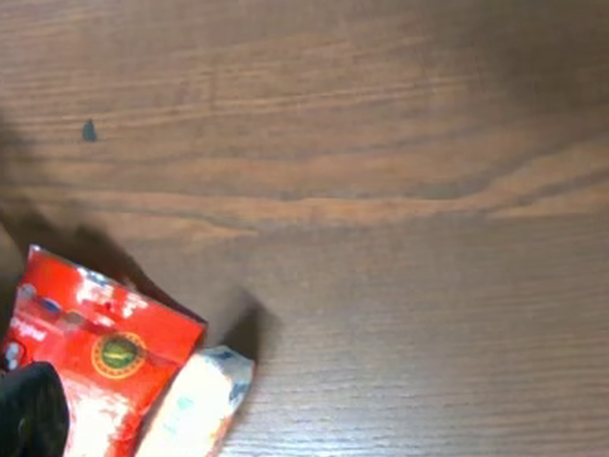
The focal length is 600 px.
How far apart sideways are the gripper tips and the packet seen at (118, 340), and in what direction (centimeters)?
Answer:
Roughly 13.5cm left.
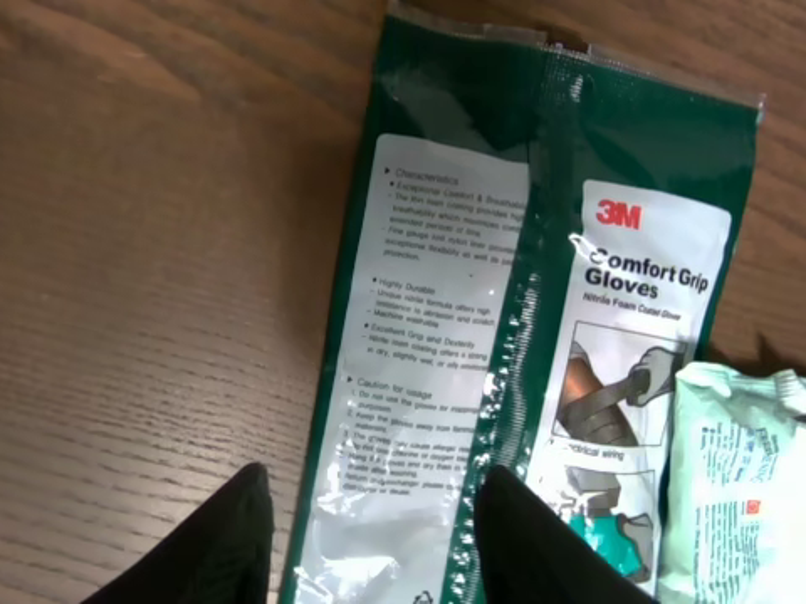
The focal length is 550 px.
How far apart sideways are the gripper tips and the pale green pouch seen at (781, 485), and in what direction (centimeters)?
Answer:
Roughly 14.1cm right.
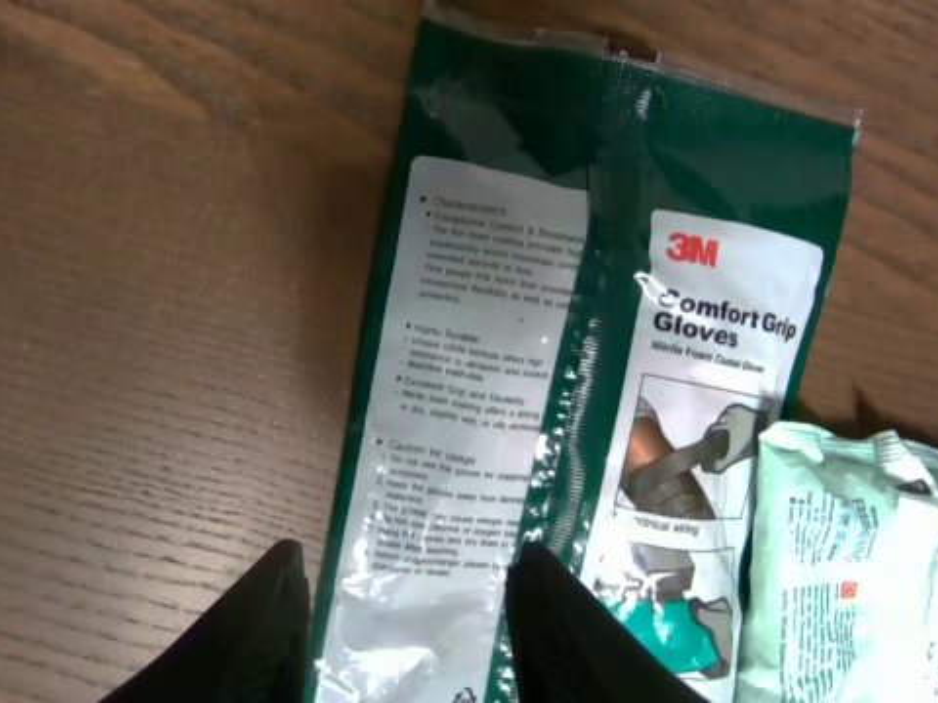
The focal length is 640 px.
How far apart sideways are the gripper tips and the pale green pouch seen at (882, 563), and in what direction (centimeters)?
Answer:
Roughly 14.1cm right.
